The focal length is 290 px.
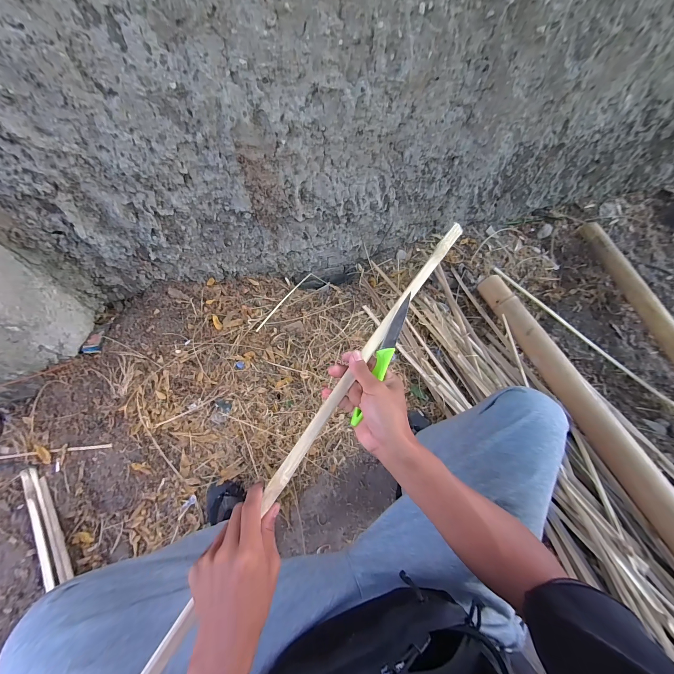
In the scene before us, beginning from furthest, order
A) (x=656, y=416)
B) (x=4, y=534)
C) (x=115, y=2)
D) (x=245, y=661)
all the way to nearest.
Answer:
(x=656, y=416) → (x=4, y=534) → (x=115, y=2) → (x=245, y=661)

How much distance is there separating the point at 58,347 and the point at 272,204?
0.732 m

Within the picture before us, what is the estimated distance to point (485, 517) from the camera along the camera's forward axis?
0.329m

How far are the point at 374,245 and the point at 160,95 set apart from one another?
28.85 inches

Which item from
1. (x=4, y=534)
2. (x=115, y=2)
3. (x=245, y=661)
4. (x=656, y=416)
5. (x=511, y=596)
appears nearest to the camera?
(x=245, y=661)

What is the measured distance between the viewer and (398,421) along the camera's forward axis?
0.331m

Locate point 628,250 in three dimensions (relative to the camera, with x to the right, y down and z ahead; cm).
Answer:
(119.3, -35.5, 116.9)

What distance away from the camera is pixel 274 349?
3.128 ft

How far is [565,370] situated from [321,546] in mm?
823

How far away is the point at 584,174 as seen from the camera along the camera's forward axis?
1080 mm

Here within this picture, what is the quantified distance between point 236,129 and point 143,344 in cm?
67.4

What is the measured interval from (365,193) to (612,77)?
2.456 ft

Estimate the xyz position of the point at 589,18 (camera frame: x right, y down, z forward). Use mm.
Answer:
(581, -733, 656)

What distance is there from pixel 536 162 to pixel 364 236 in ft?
2.028

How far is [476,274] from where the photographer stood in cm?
104.3

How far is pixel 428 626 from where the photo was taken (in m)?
0.280

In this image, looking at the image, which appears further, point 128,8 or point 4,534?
point 4,534

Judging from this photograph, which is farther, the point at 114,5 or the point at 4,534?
the point at 4,534

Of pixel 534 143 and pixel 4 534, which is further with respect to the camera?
pixel 534 143

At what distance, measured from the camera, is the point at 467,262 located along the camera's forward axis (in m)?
1.067

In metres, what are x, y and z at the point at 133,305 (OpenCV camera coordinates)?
(-0.682, -0.105, 0.956)

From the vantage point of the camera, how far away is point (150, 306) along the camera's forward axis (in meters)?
0.943

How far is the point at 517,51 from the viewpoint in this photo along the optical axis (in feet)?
2.202
